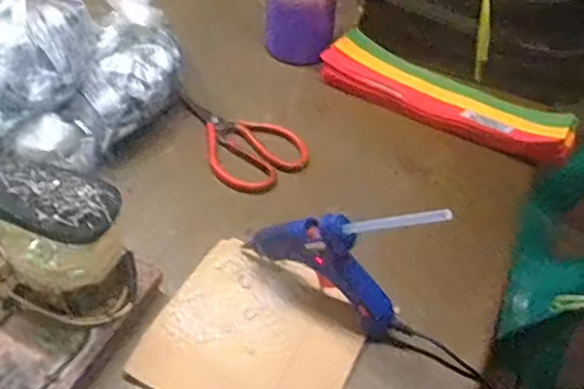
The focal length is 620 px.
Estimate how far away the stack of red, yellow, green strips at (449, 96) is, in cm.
74.5
